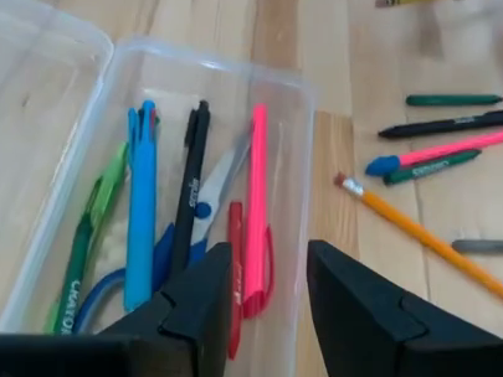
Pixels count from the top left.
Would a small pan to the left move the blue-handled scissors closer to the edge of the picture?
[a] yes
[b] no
b
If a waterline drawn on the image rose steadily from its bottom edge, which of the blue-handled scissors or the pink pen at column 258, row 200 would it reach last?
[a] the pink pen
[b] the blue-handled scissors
a
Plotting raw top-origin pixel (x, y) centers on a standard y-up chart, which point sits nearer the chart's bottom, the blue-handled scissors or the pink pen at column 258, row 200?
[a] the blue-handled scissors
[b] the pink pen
b
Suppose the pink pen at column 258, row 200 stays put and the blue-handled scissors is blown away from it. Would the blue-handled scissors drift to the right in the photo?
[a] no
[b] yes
a
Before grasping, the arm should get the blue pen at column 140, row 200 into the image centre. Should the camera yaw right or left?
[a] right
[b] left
b
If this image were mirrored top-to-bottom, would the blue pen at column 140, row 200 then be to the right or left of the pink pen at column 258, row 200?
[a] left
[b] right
a
